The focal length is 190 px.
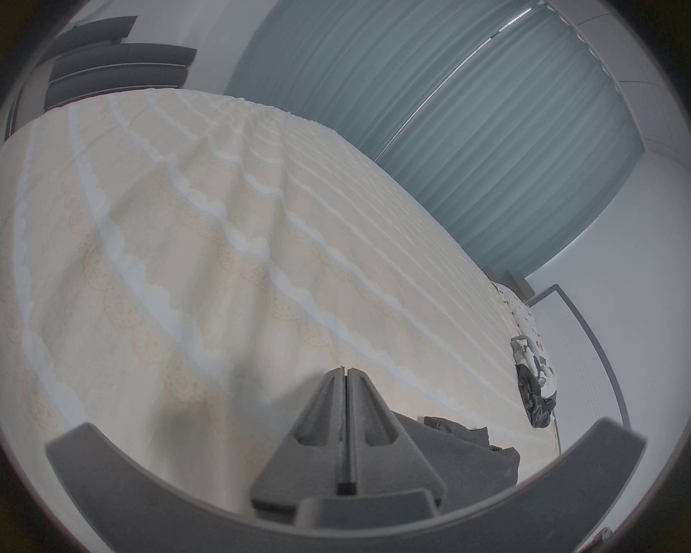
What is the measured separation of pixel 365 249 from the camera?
0.245 meters

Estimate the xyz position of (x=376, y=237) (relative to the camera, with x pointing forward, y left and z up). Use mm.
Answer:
(294, -50, 64)

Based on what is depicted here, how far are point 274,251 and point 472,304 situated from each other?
508 millimetres

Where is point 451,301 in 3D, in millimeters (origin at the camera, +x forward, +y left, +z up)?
(346, -216, -49)

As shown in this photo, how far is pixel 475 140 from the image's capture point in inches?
37.67

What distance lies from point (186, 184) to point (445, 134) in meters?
1.522

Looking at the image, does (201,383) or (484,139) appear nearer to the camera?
(201,383)

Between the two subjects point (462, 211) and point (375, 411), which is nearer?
point (375, 411)

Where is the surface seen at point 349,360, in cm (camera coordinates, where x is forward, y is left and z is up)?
(13.1, -0.4, -6.2)

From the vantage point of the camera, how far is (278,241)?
0.154 meters

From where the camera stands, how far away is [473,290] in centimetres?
57.3

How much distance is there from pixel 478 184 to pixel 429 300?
1406mm

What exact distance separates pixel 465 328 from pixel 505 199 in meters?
1.456

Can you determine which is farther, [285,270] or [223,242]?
[285,270]

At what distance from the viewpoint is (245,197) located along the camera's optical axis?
0.158 metres

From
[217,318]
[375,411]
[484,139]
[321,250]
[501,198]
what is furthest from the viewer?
[501,198]

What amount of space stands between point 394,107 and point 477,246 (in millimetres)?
1268

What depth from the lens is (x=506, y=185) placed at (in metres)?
1.040

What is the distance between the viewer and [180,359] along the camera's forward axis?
6.7cm

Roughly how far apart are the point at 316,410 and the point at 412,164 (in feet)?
4.995

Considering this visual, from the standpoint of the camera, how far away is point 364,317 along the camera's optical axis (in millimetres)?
167

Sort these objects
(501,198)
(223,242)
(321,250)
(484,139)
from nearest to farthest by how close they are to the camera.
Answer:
1. (223,242)
2. (321,250)
3. (484,139)
4. (501,198)

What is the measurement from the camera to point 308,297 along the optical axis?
143 mm
